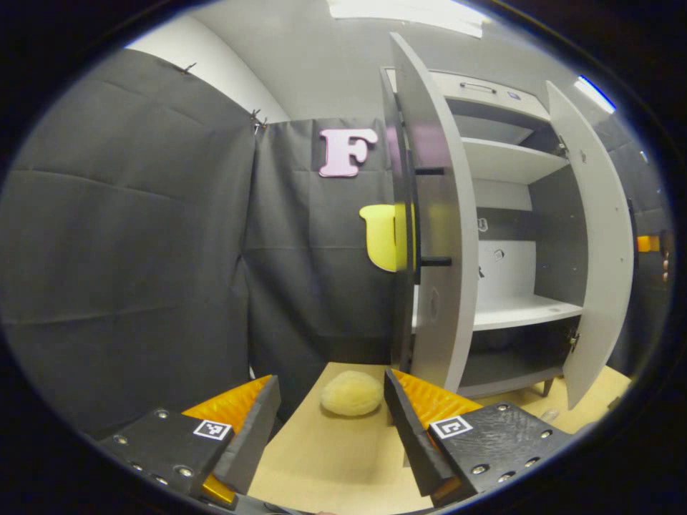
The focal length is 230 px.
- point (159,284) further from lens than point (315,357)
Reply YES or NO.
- NO.
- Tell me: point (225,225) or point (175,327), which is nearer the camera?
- Point (175,327).
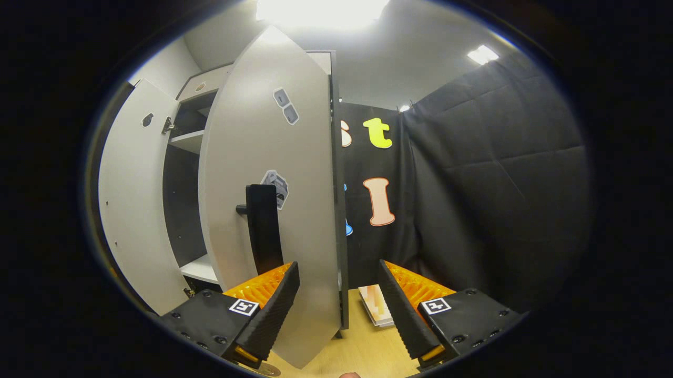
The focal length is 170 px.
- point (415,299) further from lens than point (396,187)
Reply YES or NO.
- NO.
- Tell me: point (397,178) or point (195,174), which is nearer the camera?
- Point (195,174).
